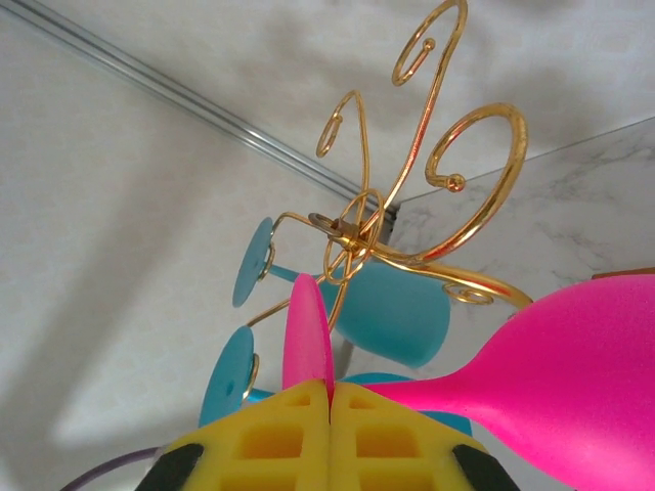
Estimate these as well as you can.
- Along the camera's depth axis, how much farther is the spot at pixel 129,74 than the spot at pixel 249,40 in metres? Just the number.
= 0.155
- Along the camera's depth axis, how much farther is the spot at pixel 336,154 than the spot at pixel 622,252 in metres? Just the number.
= 0.377
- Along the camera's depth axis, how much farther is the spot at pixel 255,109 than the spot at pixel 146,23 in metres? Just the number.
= 0.134
